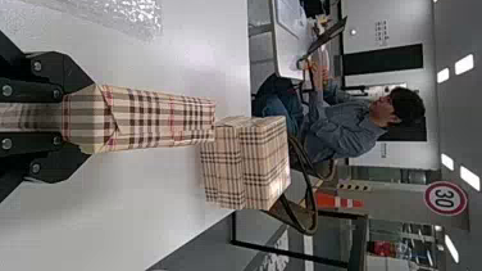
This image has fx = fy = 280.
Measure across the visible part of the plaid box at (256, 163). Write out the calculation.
Actual span ≈ 12.8 cm
Opposite edges: (203, 163), (289, 163)
Span in the image = 289 − 203 = 86 px
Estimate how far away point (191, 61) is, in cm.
38.0
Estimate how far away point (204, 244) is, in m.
1.942
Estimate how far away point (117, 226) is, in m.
0.265
